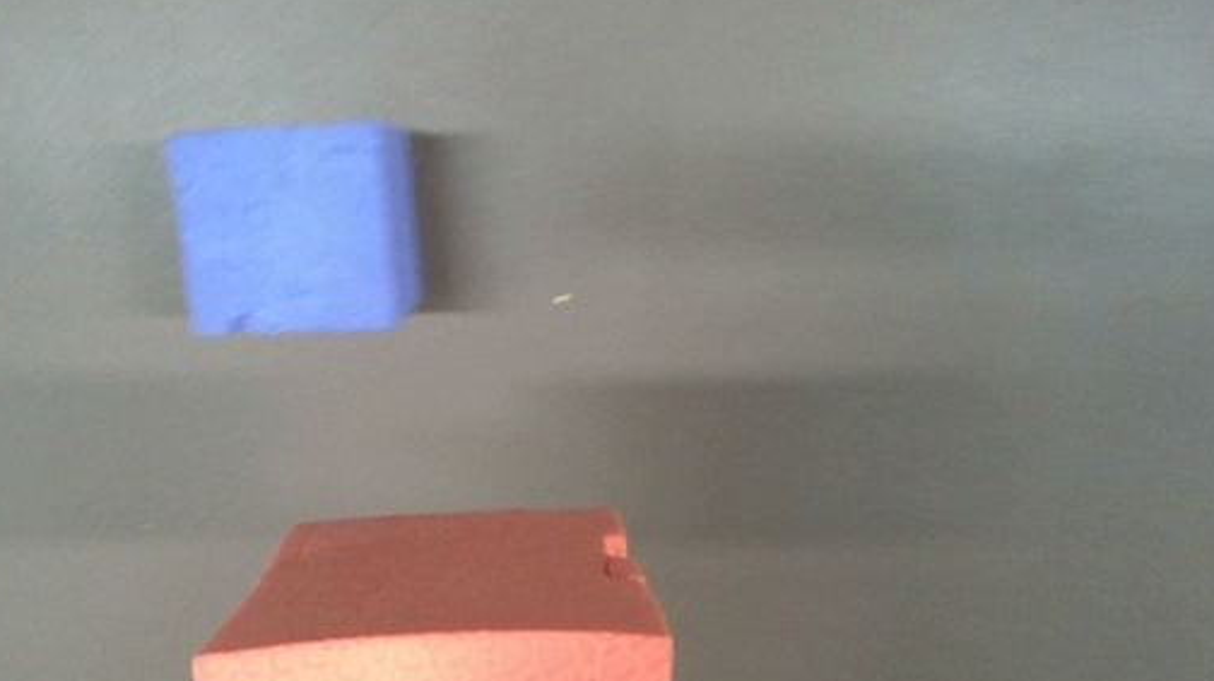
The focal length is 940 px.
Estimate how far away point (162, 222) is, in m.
0.328
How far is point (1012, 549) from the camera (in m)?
0.357
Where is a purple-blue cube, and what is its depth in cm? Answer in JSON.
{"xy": [299, 229], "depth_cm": 26.9}
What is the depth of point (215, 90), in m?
0.313
